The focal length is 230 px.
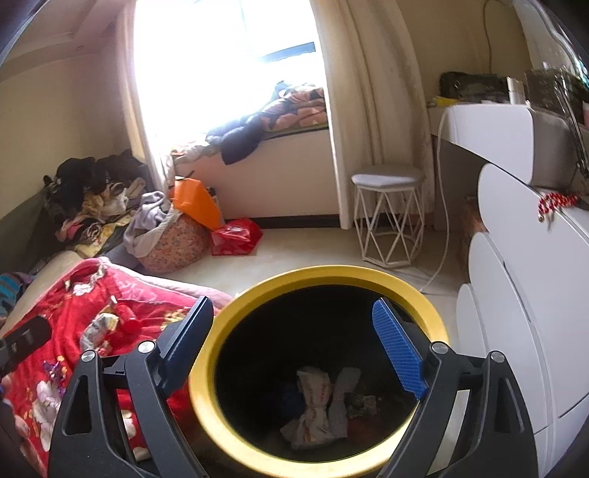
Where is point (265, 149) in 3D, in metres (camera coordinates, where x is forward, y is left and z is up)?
(1.391, 0.185, 0.573)

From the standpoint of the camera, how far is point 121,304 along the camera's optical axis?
1.087ft

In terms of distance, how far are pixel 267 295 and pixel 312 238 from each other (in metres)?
1.168

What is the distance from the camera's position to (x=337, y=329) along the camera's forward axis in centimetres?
33.5

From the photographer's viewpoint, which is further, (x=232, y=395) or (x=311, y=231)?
(x=311, y=231)

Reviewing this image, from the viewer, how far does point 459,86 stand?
0.656m

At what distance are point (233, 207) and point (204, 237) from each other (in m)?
0.326

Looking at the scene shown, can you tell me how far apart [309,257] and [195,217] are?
82.4 cm

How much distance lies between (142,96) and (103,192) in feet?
2.755

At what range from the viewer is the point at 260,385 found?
30.0cm

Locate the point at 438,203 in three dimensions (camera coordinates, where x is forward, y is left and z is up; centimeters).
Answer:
(110.8, -82.3, 20.3)

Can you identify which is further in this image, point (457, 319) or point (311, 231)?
point (311, 231)

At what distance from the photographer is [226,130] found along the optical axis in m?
1.434

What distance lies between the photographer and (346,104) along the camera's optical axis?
0.949 meters

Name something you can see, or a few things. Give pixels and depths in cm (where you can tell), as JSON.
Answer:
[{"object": "yellow-rimmed bin", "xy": [332, 273], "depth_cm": 31.0}, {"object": "white dresser", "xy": [526, 294]}]

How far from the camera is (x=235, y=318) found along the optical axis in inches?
10.83

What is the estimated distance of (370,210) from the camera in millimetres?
1055

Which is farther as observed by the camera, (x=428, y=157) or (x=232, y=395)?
(x=428, y=157)
